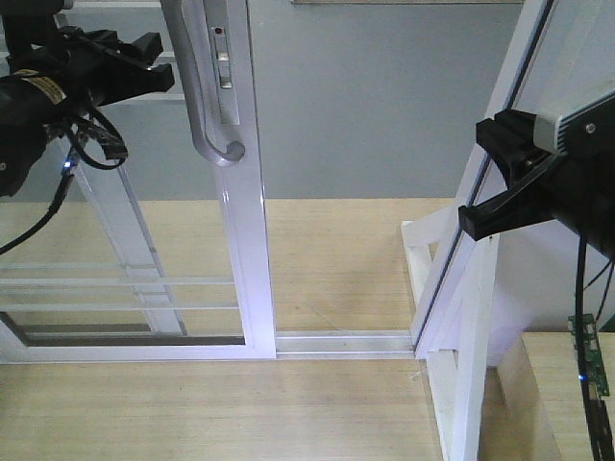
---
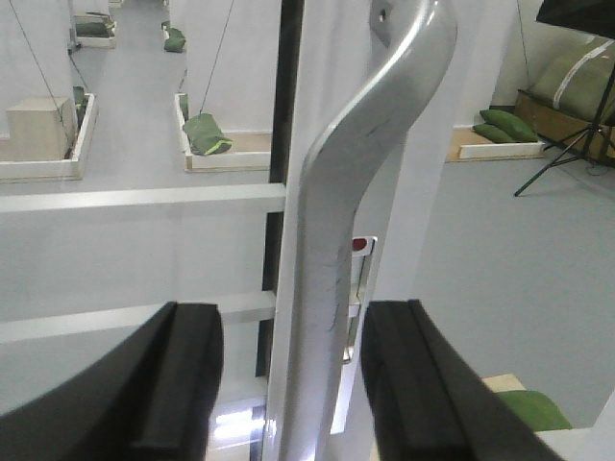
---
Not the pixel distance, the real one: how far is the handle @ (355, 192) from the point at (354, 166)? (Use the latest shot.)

1.5 cm.

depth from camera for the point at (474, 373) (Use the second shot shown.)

9.2 cm.

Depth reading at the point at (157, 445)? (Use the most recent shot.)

7.7 cm.

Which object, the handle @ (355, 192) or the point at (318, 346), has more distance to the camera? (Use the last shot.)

The point at (318, 346).

